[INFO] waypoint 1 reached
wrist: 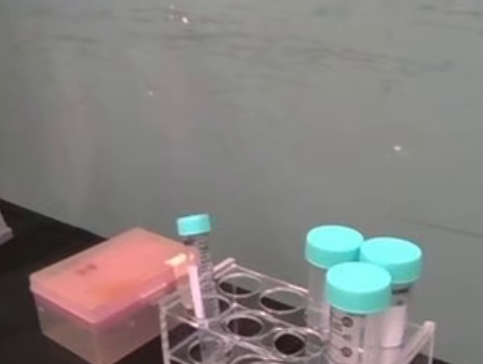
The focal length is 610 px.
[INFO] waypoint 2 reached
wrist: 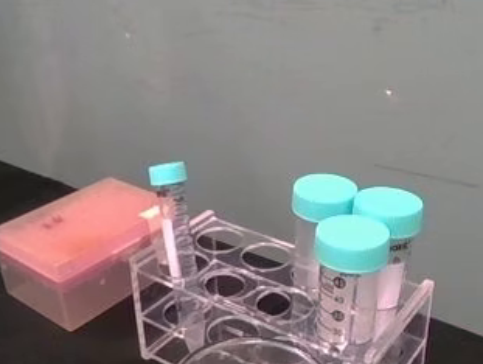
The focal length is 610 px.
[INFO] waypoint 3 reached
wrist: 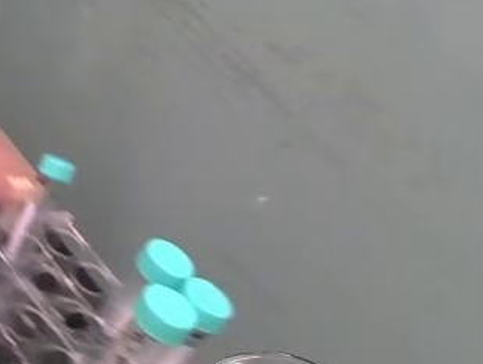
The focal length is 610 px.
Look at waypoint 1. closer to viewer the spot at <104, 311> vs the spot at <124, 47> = The spot at <104, 311>
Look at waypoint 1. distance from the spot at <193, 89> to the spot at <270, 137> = 5.7 inches
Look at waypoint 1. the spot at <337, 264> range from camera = 13.1 inches
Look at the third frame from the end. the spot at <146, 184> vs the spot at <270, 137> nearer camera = The spot at <270, 137>
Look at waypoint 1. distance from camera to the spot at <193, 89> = 35.0 inches
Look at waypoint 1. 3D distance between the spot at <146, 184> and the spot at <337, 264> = 28.4 inches
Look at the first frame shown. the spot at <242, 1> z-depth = 31.0 inches
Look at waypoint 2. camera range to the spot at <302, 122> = 29.8 inches
